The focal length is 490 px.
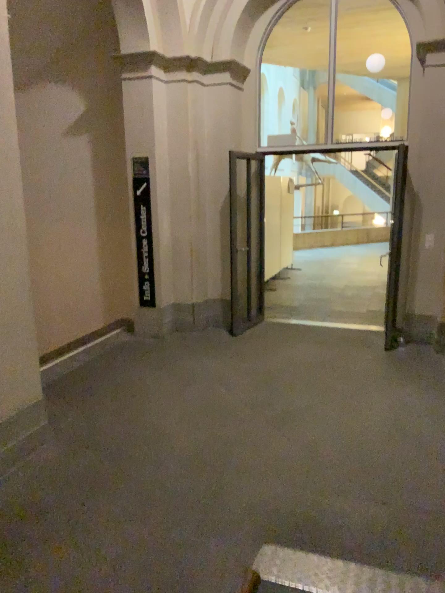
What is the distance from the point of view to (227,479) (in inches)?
118

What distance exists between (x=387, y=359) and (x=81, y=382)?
9.83 feet

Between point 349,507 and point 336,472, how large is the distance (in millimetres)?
340

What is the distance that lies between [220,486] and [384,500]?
0.94m

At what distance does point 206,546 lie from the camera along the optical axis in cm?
244

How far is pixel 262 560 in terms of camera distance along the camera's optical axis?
2.33 m

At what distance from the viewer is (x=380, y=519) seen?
2645mm

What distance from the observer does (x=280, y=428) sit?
11.9 feet

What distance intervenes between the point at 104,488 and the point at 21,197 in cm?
188

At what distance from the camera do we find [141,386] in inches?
174

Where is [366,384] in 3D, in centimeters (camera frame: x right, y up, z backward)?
(127, -80, -439)

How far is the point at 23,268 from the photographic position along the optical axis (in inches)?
124

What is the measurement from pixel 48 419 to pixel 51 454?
0.52 meters

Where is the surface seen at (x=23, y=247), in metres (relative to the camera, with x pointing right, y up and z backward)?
(-1.27, 0.30, -3.15)

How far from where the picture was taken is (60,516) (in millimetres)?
2697

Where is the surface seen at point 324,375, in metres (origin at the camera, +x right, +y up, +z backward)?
(0.95, -0.75, -4.63)

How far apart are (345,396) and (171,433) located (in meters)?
1.53

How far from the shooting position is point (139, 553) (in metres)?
2.41
